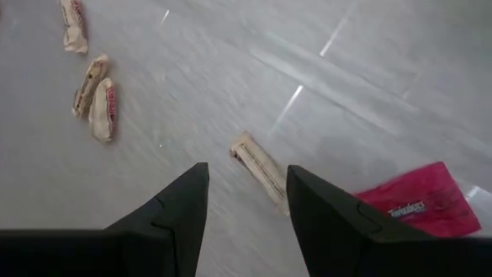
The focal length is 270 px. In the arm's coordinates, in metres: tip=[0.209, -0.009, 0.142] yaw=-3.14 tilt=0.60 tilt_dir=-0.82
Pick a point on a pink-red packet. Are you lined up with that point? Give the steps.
Pink-red packet: at (415, 212)
Spot straight below the gripper: (305, 158)
Gap right in the picture ≈ 0.082 m
Gap up in the picture ≈ -0.039 m
Picture right, in the arm's axes = (cos(yaw), sin(yaw)) = (cos(-3.14), sin(-3.14)) = (-1.000, -0.002)
Picture up, in the arm's axes = (-sin(yaw), cos(yaw)) = (0.002, -1.000)
Move = gap right × picture right + gap up × picture up = 0.082 × (-1.000, -0.002) + (-0.039) × (0.002, -1.000) = (-0.082, 0.039) m
Goal = tip + move = (0.209, -0.009) + (-0.082, 0.039) = (0.127, 0.030) m
Distance to move = √((-0.082)² + 0.039²) = 0.091 m
Lined up (within 0.02 m)? 0.091 ≥ 0.02, so no
